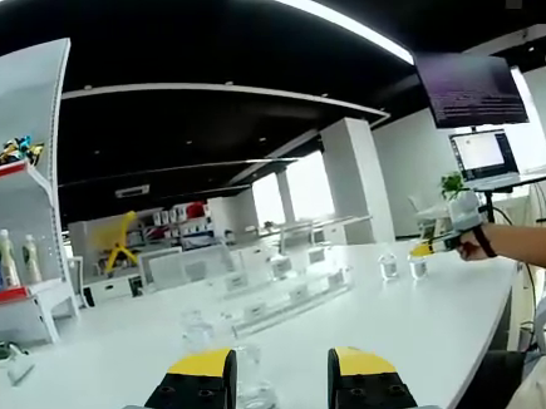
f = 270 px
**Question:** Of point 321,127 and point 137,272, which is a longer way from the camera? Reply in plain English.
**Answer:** Point 321,127.

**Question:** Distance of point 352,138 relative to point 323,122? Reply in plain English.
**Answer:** I get 0.76 m.

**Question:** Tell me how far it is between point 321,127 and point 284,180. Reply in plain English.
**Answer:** Somewhere around 1.47 m.

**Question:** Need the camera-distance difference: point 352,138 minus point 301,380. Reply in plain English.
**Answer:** by 4.40 m

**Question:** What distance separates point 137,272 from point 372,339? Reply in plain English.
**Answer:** Around 2.44 m.

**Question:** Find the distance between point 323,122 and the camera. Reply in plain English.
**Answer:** Somewhere near 5.11 m.

